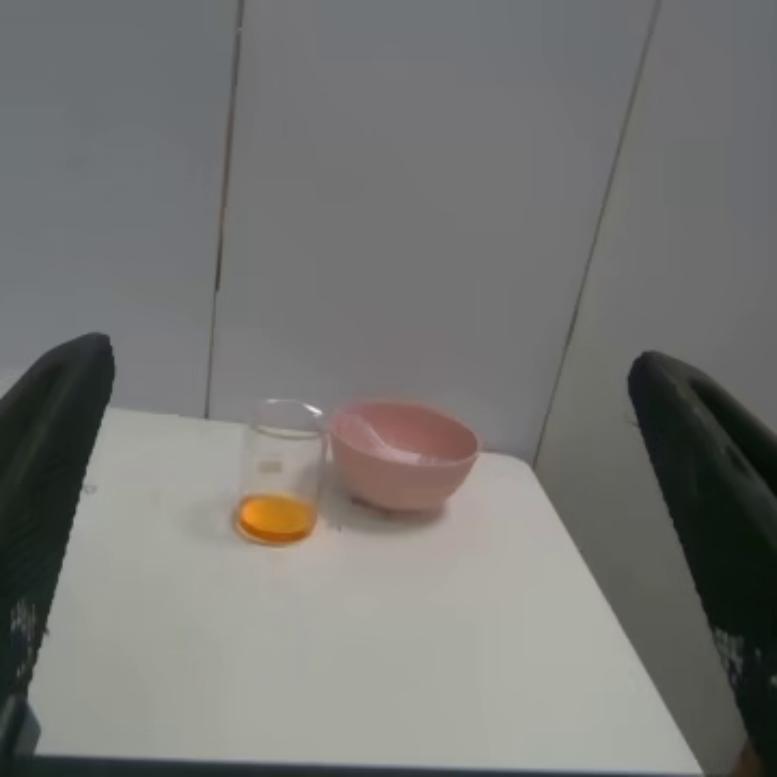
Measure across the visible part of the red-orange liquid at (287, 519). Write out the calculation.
Real span ≈ 6.8 cm
Edge pixels: (238, 519), (314, 519)
Apparent span = 314 − 238 = 76 px
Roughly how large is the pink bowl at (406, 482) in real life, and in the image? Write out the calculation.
Real span ≈ 14.5 cm
Edge pixels: (333, 454), (478, 454)
Apparent span = 478 − 333 = 145 px
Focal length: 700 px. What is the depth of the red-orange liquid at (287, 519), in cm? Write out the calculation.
Distance = focal length × real span ÷ apparent span = 700 × 6.8 ÷ 76 = 62.6 cm
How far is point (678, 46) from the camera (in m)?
0.668
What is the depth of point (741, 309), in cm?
76.3
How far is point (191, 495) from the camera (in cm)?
66.9
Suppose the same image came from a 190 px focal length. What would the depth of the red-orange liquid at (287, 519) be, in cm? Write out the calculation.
Distance = focal length × real span ÷ apparent span = 190 × 6.8 ÷ 76 = 17.0 cm
